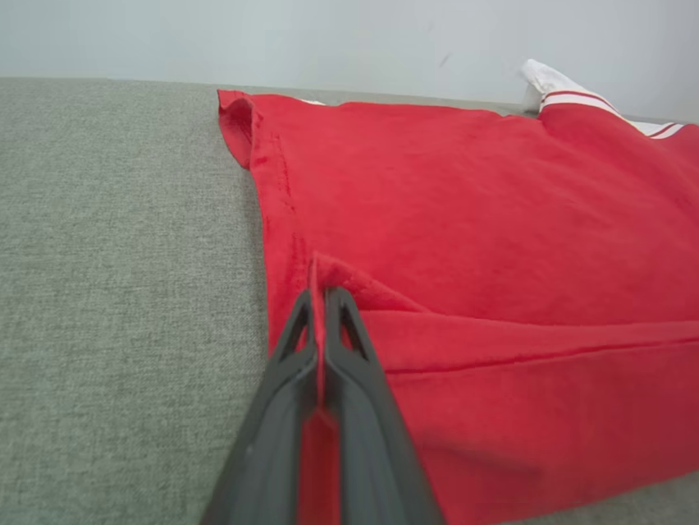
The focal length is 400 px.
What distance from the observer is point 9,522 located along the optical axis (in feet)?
0.301

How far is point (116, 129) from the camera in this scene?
0.218 meters

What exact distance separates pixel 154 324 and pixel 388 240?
4.11 inches

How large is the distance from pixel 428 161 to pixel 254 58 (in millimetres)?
313

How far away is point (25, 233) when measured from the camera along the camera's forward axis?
15.1 centimetres

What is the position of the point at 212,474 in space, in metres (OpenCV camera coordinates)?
(-0.039, 0.060, 0.110)

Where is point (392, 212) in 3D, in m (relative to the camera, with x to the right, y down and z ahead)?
(0.021, -0.025, 0.201)

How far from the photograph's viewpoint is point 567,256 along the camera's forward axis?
20.1cm

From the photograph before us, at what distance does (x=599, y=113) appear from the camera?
0.996 feet

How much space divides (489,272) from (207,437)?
133mm

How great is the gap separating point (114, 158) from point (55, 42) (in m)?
0.315

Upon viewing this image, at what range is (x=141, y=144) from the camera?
211 millimetres

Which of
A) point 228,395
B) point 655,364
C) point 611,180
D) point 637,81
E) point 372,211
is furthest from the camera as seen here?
point 637,81

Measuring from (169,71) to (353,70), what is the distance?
21.6cm

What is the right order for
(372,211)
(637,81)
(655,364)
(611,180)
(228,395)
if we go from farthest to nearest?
(637,81) > (611,180) > (372,211) > (655,364) > (228,395)

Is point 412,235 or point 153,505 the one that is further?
point 412,235

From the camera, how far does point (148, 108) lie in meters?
0.245

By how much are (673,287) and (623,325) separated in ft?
0.208

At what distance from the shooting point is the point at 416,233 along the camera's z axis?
19.3cm

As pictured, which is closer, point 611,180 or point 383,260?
point 383,260

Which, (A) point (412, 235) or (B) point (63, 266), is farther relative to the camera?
(A) point (412, 235)

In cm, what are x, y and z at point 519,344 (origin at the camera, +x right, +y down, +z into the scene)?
(5.7, 2.8, 14.0)

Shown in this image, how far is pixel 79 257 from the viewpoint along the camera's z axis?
148 mm
